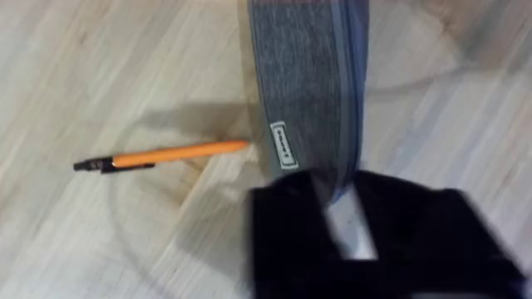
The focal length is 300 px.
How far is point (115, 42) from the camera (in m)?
0.26
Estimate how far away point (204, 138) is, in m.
0.27
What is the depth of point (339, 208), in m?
0.28
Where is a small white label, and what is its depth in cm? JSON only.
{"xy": [287, 159], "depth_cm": 22.8}
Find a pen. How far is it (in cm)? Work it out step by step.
Pixel: (122, 162)
Edge pixels: (74, 169), (245, 146)
Size in the image = √((245 - 74)² + (169 - 146)²) = 173 px
Real size ≈ 14.5 cm
Depth = focal length × real size / size in the image = 300 × 14.5 / 173 = 25.1 cm
